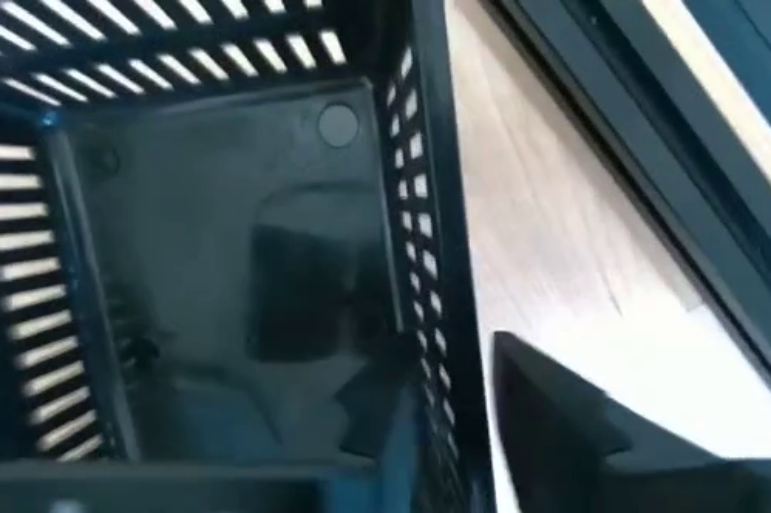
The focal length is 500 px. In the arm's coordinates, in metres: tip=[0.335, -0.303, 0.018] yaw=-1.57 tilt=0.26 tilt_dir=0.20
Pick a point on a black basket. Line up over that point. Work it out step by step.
Black basket: pixel (189, 217)
Spot straight below the gripper: (456, 361)
Error right in the picture ≈ -0.082 m
Error up in the picture ≈ 0.031 m
Picture right, in the arm's axes = (cos(yaw), sin(yaw)) = (cos(-1.57), sin(-1.57)) = (0.001, -1.000)
Picture up, in the arm's axes = (-sin(yaw), cos(yaw)) = (1.000, 0.001)
Move = error right × picture right + error up × picture up = -0.082 × (0.001, -1.000) + 0.031 × (1.000, 0.001) = (0.031, 0.082) m
Goal = tip + move = (0.335, -0.303) + (0.031, 0.082) = (0.366, -0.221) m
Length of the move = √(0.031² + 0.082²) = 0.088 m
Lined up already (within 0.02 m)? 0.088 ≥ 0.02, so no
